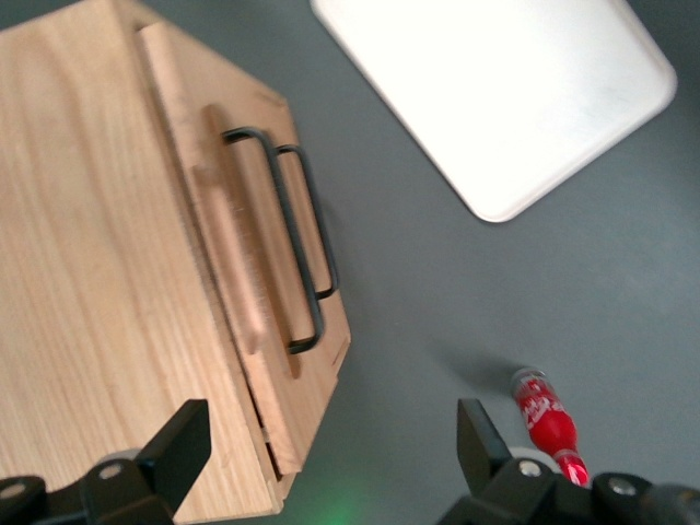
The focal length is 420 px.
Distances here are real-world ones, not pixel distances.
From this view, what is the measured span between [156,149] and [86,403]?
0.194 metres

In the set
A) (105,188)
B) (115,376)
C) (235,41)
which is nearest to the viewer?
(105,188)

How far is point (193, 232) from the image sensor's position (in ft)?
0.898

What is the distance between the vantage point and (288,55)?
548 millimetres

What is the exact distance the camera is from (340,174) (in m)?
0.568

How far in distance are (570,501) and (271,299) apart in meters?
0.264

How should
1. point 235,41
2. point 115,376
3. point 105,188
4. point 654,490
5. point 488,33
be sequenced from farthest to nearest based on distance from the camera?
point 235,41 → point 488,33 → point 115,376 → point 105,188 → point 654,490

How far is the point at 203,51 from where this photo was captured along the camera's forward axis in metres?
0.322

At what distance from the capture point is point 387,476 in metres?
0.647

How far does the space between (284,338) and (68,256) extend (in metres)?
0.163

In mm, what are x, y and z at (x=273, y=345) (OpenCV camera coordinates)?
(-61, 61, 316)

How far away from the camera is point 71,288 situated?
0.952 feet

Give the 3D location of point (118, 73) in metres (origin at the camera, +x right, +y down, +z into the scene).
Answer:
(-0.145, -0.116, 0.256)

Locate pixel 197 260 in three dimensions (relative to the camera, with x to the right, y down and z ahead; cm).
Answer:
(-10.2, -0.2, 27.3)

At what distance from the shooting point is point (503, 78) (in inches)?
20.17

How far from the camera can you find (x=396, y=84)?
0.533m

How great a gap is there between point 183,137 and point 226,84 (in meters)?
0.112

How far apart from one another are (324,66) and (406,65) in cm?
10.6

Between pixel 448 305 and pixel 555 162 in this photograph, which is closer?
pixel 555 162

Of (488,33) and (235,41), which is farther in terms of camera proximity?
(235,41)

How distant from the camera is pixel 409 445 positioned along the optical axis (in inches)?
24.86

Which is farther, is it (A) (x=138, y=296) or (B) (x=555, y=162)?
(B) (x=555, y=162)

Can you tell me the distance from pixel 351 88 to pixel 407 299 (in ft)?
0.954
